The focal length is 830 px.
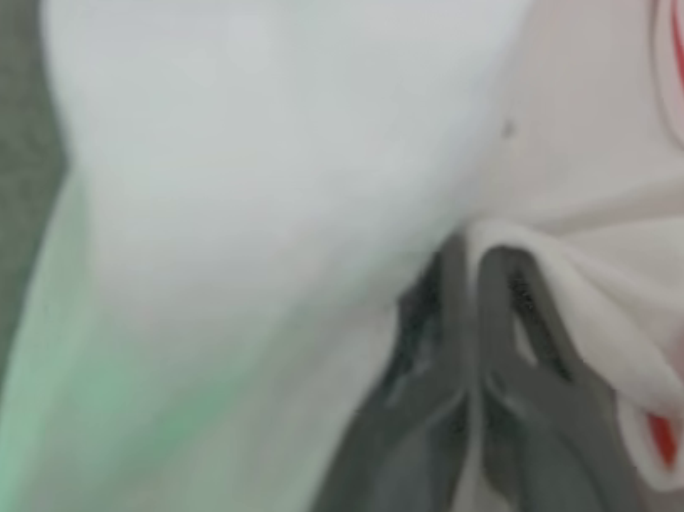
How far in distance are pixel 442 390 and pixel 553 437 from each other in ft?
0.034

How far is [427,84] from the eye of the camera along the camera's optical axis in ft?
0.263

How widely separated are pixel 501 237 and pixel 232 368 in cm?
3.4

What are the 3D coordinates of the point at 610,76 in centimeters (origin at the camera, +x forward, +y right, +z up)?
(10.3, 3.5, 2.3)

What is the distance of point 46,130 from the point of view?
0.068 meters

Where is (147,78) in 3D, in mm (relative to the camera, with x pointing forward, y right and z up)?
(70, -16, 15)

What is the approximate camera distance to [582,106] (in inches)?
3.96

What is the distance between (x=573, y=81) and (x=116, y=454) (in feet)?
0.217

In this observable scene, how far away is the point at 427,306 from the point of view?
0.085 meters

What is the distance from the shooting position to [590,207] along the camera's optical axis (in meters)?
0.100

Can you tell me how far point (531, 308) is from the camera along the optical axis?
0.276ft

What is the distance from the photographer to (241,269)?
2.77 inches

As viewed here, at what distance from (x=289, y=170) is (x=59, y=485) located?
0.029 meters

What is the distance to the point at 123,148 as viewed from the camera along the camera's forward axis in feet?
0.222

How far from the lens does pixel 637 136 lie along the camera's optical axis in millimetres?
104

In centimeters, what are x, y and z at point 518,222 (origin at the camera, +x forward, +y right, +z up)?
(9.5, 2.0, 0.4)
